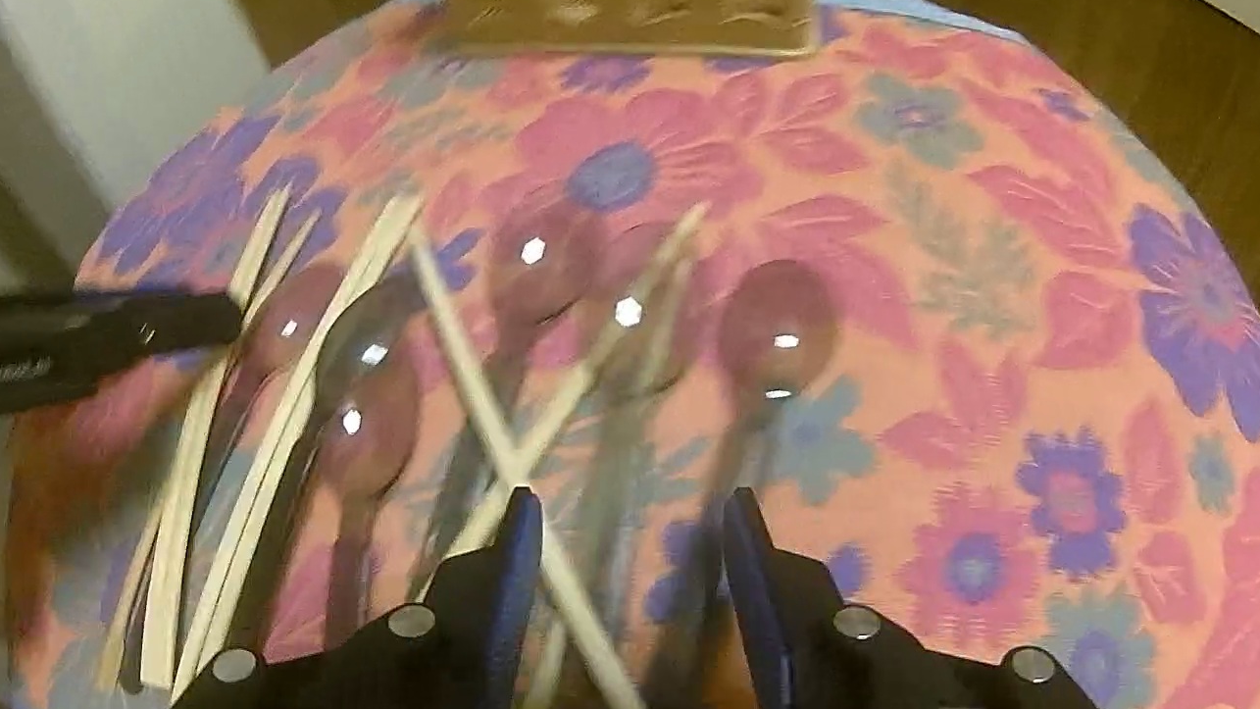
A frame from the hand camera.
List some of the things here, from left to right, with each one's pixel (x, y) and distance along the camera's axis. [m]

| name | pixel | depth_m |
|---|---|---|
| wooden chopstick | [162, 611] | 0.134 |
| wooden chopstick | [209, 627] | 0.131 |
| brown plastic spoon | [280, 331] | 0.189 |
| brown plastic spoon | [368, 442] | 0.156 |
| brown plastic spoon | [544, 257] | 0.194 |

